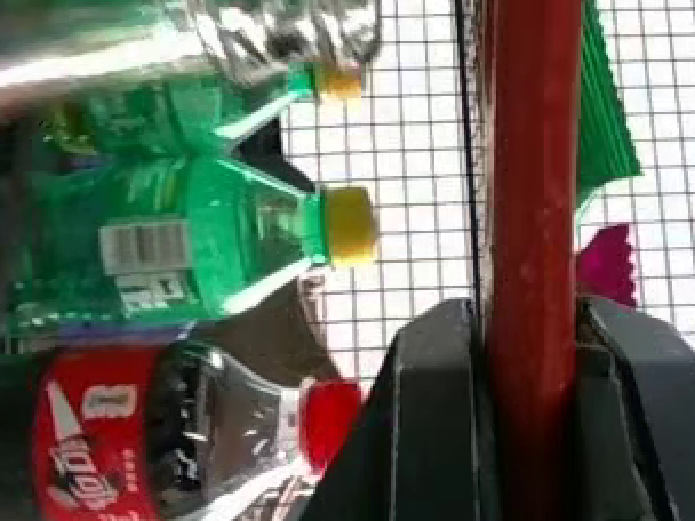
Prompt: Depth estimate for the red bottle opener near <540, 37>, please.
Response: 73 mm

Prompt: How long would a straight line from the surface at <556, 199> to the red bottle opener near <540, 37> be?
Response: 14 mm

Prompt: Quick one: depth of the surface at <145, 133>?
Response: 321 mm

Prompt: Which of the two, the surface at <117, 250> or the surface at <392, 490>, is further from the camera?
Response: The surface at <117, 250>

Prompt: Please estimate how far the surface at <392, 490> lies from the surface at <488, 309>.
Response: 18 mm

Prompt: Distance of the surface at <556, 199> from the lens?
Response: 71 mm

